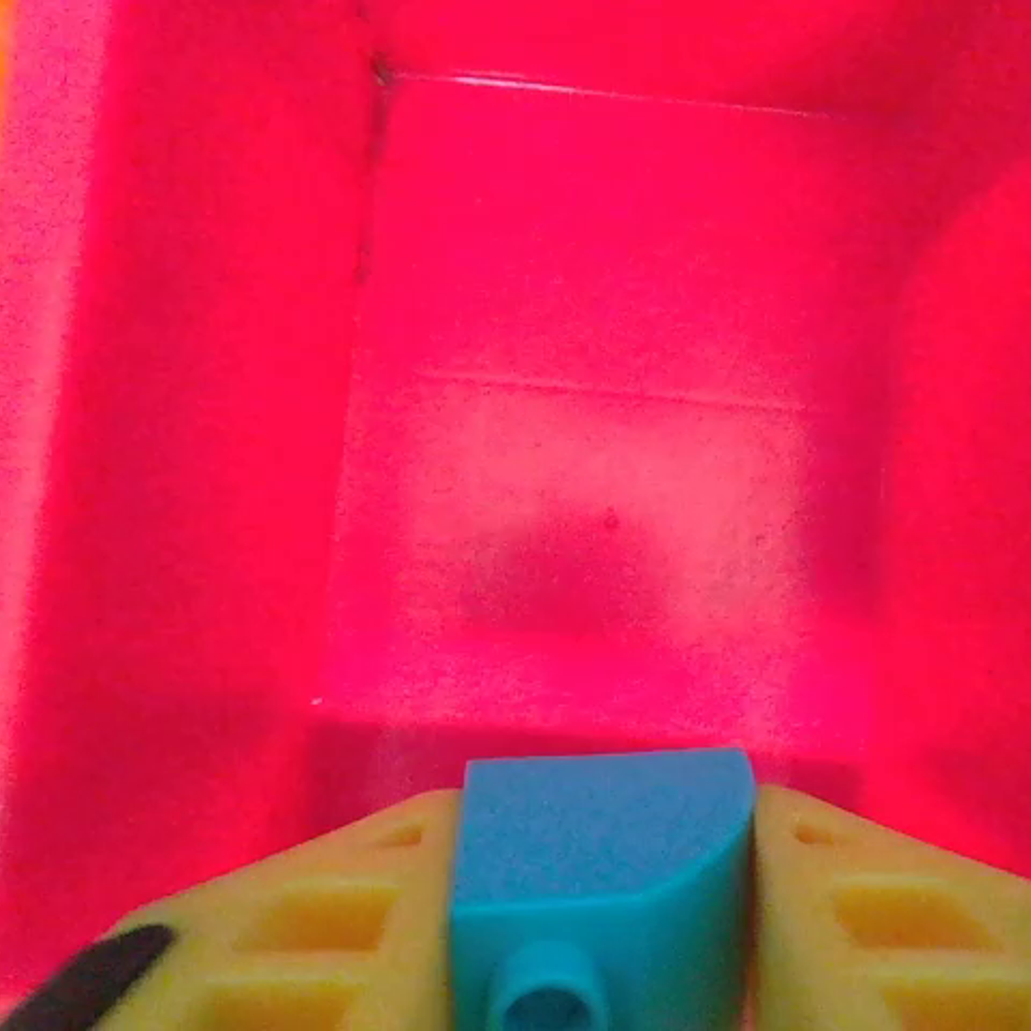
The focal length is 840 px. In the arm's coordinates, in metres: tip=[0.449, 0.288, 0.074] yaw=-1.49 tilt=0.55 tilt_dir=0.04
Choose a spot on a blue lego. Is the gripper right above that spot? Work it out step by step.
Blue lego: at (598, 870)
Spot straight below the gripper: (608, 836)
Offset right in the image ≈ -0.002 m
Offset up in the image ≈ 0.003 m
Image right, in the arm's axes = (cos(yaw), sin(yaw)) = (cos(-1.49), sin(-1.49)) = (0.081, -0.997)
Image up, in the arm's axes = (-sin(yaw), cos(yaw)) = (0.997, 0.081)
Move = offset right · image right + offset up · image up = -0.002 · (0.081, -0.997) + 0.003 · (0.997, 0.081) = (0.003, 0.002) m
Target = tip + move = (0.449, 0.288) + (0.003, 0.002) = (0.452, 0.290) m
Distance to move = √(0.003² + 0.002²) = 0.004 m
Lined up (within 0.02 m)? 0.004 < 0.02, so yes
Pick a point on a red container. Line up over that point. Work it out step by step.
Red container: at (593, 516)
Spot straight below the gripper: (608, 836)
Offset right in the image ≈ -0.001 m
Offset up in the image ≈ 0.041 m
Image right, in the arm's axes = (cos(yaw), sin(yaw)) = (cos(-1.49), sin(-1.49)) = (0.081, -0.997)
Image up, in the arm's axes = (-sin(yaw), cos(yaw)) = (0.997, 0.081)
Move = offset right · image right + offset up · image up = -0.001 · (0.081, -0.997) + 0.041 · (0.997, 0.081) = (0.041, 0.004) m
Target = tip + move = (0.449, 0.288) + (0.041, 0.004) = (0.490, 0.292) m
Distance to move = √(0.041² + 0.004²) = 0.041 m
Lined up already (within 0.02 m)? 0.041 ≥ 0.02, so no
